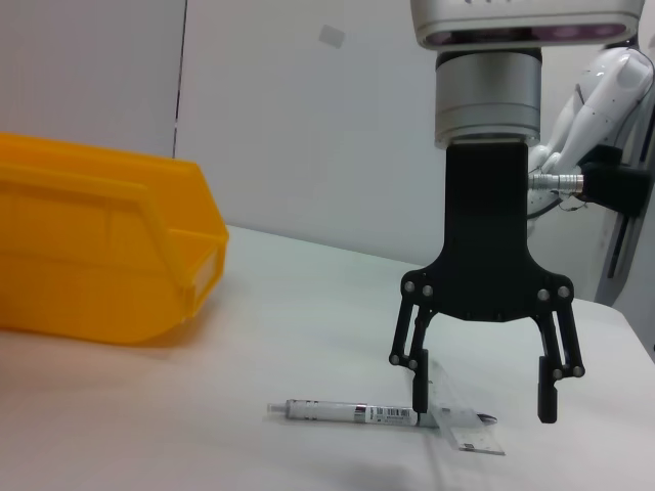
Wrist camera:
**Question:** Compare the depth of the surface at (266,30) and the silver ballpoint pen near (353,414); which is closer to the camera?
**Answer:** Comparing how far the surface at (266,30) and the silver ballpoint pen near (353,414) are from the camera, the nearer is the silver ballpoint pen near (353,414).

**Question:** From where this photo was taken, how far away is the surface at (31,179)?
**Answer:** The distance from the camera to the surface at (31,179) is 40.7 cm.

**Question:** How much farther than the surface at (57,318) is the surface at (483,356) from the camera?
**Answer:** The distance from the camera to the surface at (483,356) minus the distance to the surface at (57,318) comes out to 9.5 cm.

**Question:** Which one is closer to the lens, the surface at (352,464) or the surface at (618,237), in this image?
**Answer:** Checking the surface at (352,464) against the surface at (618,237), the one with less depth is the surface at (352,464).

